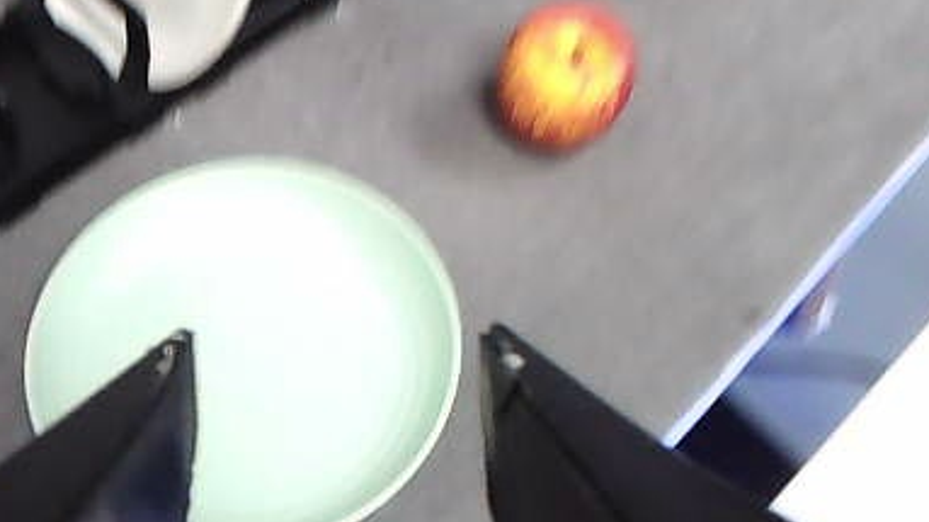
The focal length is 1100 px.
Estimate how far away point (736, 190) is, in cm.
60.1
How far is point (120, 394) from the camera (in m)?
0.11
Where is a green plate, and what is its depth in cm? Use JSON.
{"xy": [309, 287], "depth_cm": 54.9}
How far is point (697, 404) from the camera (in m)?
0.52
